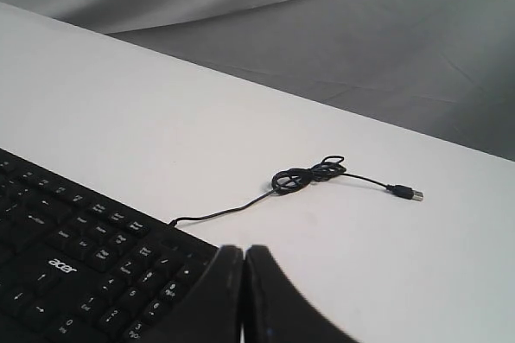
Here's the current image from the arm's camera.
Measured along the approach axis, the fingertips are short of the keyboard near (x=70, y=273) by 0.162 m.
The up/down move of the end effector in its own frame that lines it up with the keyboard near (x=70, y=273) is 0.095 m down.
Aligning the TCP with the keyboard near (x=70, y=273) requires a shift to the left.
